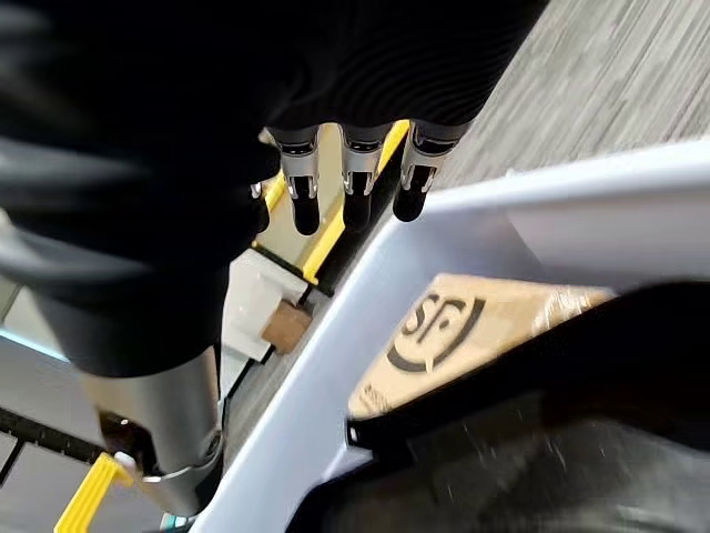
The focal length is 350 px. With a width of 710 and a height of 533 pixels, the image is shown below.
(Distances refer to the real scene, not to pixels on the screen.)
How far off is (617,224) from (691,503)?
4.81 inches

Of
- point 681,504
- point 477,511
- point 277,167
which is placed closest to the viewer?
point 277,167

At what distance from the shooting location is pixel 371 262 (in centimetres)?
31.4

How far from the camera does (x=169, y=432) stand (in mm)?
79

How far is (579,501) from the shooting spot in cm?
14.8

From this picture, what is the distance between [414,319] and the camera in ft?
0.854

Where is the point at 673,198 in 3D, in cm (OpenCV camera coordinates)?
(14.5, -3.7, 15.0)

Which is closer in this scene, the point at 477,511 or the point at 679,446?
the point at 679,446

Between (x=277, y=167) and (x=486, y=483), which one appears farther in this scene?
(x=486, y=483)

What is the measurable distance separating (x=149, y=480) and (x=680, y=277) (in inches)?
9.27

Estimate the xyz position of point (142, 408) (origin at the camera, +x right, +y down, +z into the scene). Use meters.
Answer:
(-0.041, 0.026, 0.073)

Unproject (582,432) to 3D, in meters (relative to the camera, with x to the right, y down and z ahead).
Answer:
(0.111, 0.068, 0.160)

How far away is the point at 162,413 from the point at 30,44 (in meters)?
0.066

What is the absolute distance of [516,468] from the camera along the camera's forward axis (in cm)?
17.1

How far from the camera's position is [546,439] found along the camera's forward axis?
0.555 feet

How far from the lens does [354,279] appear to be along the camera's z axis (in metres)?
0.316

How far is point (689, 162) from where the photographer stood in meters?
0.141

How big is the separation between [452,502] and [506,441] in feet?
0.143

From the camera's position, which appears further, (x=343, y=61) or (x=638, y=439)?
(x=638, y=439)

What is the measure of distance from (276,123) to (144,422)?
0.076 m

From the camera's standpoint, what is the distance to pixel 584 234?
194mm

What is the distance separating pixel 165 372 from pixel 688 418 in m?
0.183

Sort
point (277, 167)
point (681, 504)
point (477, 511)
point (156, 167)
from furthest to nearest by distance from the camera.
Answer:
point (477, 511), point (681, 504), point (277, 167), point (156, 167)
